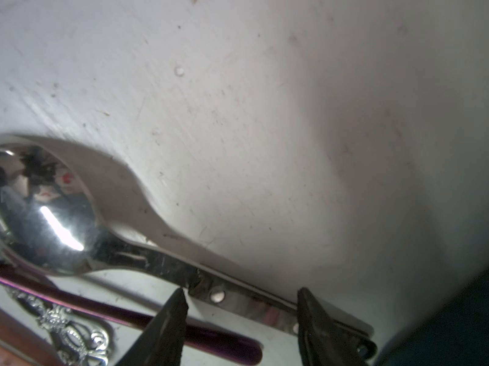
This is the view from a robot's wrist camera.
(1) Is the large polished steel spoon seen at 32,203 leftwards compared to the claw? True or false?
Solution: True.
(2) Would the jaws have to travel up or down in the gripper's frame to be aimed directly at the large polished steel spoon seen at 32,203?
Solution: Move the gripper up.
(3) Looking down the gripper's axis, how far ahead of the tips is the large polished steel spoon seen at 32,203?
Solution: Around 0.7 centimetres forward.
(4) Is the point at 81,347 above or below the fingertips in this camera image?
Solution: The point at 81,347 appears below the fingertips in the camera image.
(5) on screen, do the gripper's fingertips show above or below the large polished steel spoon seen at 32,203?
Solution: The gripper's fingertips appear below the large polished steel spoon seen at 32,203 in the shot.
